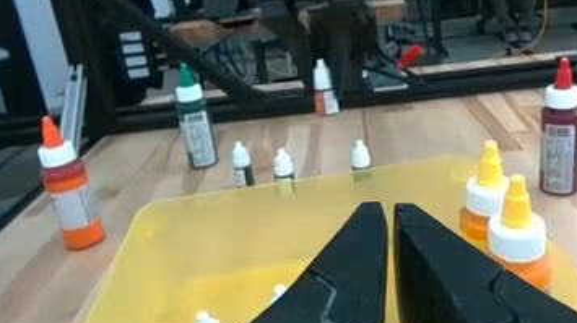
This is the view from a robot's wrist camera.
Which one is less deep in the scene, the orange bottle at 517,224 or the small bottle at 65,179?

The orange bottle is closer to the camera.

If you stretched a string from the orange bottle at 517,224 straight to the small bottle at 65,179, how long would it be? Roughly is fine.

That's roughly 37 cm.

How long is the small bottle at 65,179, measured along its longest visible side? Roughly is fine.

Estimated 12 cm.

